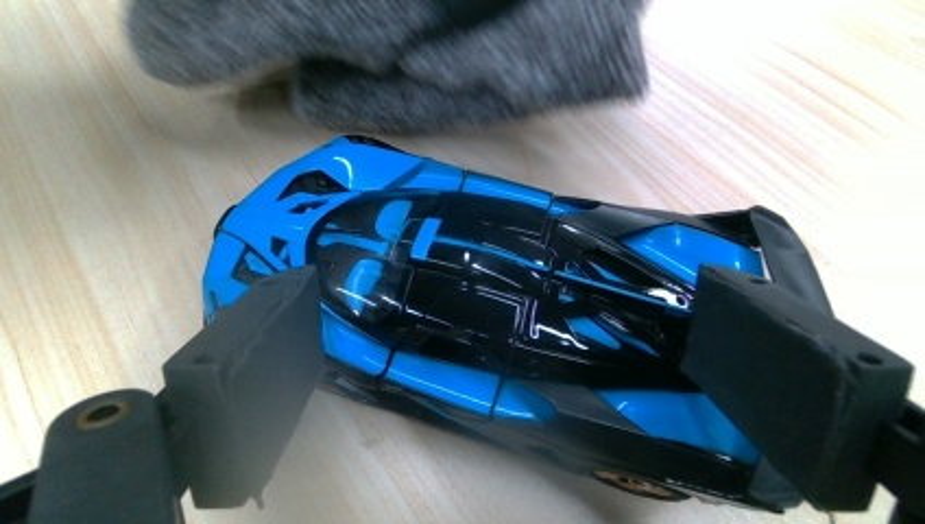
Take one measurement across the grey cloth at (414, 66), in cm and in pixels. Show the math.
Actual size: about 14.9 cm
Edge pixels: (142, 66), (644, 66)
Apparent size = 644 - 142 = 502 px
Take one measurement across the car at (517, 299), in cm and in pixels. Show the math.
Actual size: about 6.3 cm
Edge pixels: (492, 443), (537, 189)
Apparent size = sqrt((537 - 492)^2 + (443 - 189)^2) = 258 px
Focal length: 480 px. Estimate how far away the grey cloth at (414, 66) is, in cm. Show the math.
Depth = focal length * actual size / apparent size = 480 * 14.9 / 502 = 14.2 cm
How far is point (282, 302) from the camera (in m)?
0.072
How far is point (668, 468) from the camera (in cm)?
9.1
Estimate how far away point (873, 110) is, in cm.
18.1
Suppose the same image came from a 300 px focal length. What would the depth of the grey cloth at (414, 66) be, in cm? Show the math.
Depth = focal length * actual size / apparent size = 300 * 14.9 / 502 = 8.9 cm
